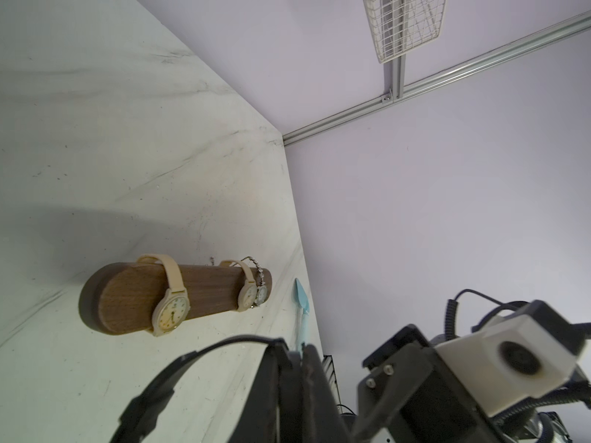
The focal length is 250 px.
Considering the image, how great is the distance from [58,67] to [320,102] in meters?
0.64

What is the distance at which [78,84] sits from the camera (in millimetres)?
265

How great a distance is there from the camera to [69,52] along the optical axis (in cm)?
26.3

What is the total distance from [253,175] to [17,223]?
1.426 ft

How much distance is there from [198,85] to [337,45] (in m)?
0.33

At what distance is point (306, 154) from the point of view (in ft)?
2.98

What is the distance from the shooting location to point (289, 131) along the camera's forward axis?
2.909 ft

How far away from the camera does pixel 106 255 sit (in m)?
0.26

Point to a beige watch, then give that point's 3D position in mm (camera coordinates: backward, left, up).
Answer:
(170, 313), at (-210, 106, -72)

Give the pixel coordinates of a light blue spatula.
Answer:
[301,303]

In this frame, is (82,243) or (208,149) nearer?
(82,243)

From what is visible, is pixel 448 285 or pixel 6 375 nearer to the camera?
pixel 6 375

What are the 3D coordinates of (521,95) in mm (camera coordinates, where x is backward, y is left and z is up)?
(-692, -625, 328)

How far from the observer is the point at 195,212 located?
1.285 ft

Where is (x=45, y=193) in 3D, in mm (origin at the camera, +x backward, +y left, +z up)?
(-218, 223, 24)

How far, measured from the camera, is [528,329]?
15.2 cm

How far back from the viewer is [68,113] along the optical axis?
24.9 cm

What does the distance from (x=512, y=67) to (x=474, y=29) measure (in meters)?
0.20

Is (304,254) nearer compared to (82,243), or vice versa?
(82,243)

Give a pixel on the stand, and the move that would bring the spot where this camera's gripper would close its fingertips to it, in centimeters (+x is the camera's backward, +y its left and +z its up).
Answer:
(208,292), offset (-16.9, 9.1, -2.1)
